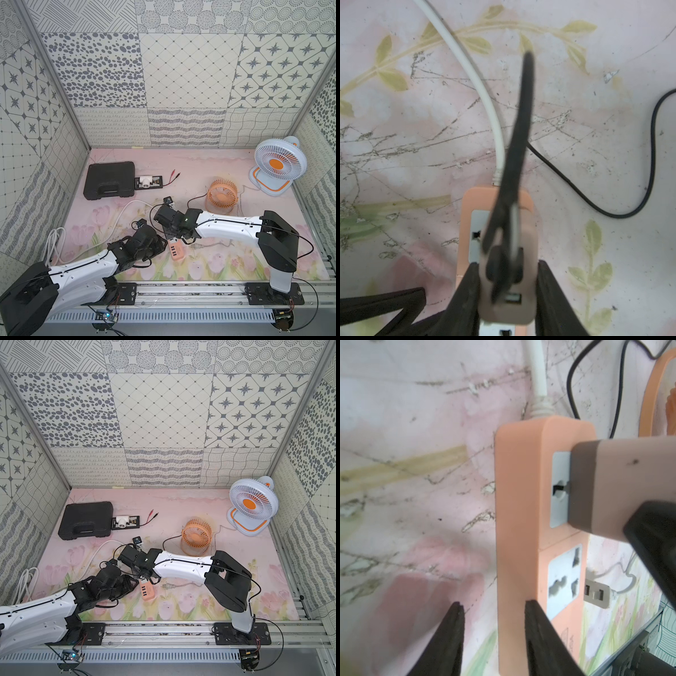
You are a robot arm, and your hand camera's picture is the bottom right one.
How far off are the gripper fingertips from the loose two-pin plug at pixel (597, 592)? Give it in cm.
12.9

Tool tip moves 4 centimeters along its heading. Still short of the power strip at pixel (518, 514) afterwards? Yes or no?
No.

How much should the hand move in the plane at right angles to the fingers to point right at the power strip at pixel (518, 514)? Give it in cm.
right 1.2; up 4.0

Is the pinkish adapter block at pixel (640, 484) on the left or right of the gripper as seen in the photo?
right

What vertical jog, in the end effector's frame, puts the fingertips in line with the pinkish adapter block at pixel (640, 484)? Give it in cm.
up 6.1

